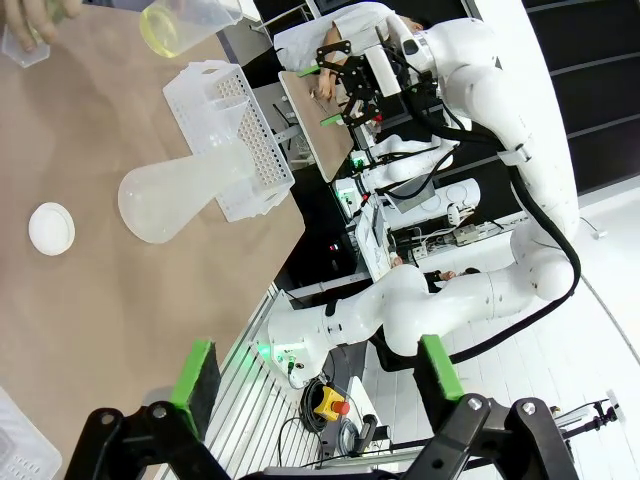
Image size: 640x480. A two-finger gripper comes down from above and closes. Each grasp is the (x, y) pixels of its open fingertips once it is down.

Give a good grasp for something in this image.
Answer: [[213, 139], [233, 199]]

